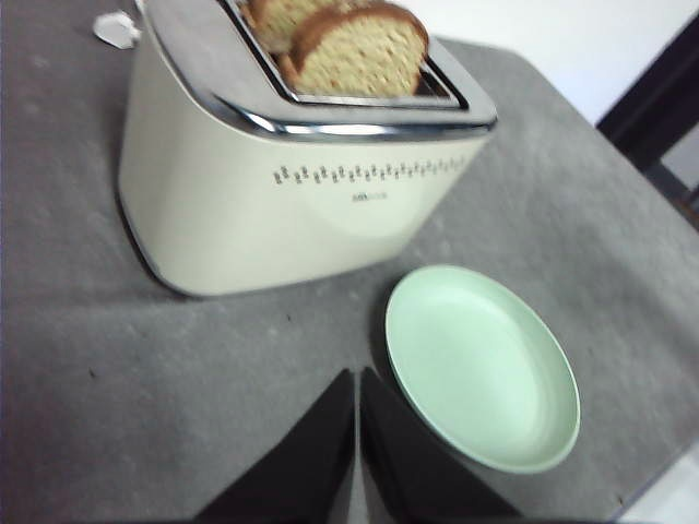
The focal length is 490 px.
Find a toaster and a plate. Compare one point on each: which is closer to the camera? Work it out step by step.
Toaster: pixel (274, 198), depth ≈ 30.5 cm
Plate: pixel (480, 366), depth ≈ 46.9 cm
Comparison: 30.5 < 46.9
Closer: toaster
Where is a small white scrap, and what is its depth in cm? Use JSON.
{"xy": [115, 26], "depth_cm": 53.3}
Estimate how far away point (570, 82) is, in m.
1.41
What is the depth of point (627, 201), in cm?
87.9
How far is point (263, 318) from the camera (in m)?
0.41
